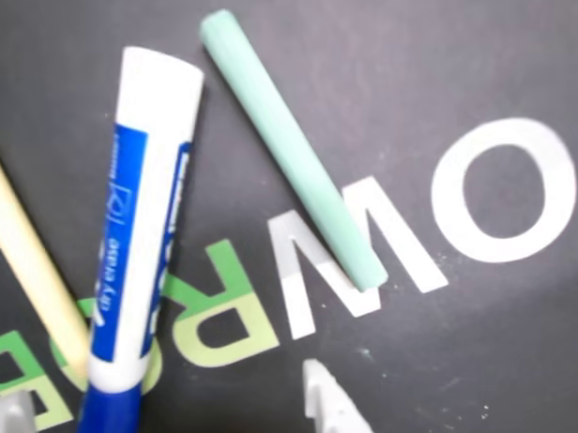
Could you check if the marker at 140,246 is closer to the camera than 4 cm? Answer: no
Tell me the distance between the camera and the spot at 98,398. A rough figure will do. Answer: It's roughly 9 cm from the lens.
How far off is the spot at 479,111 from whoever took this picture? A rough figure will do. Answer: 9 cm or so.
Is the spot at 495,132 more than 4.9 cm from where the picture was taken? Answer: yes
